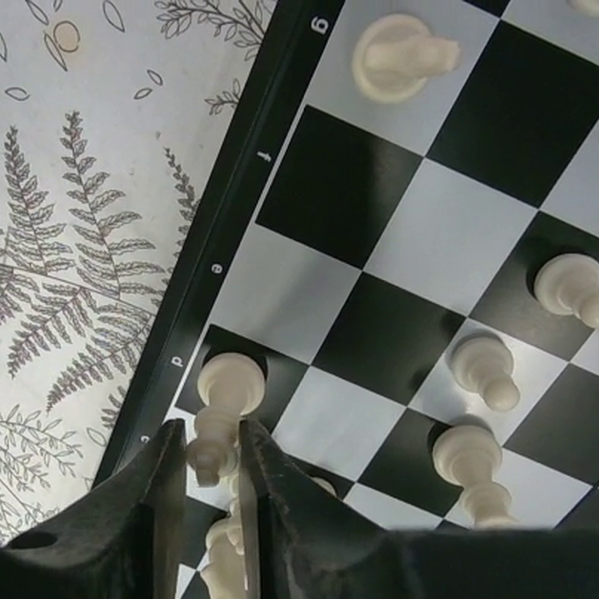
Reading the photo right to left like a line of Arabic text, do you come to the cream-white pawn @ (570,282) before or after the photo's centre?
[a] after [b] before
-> b
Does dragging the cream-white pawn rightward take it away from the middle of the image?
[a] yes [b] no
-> a
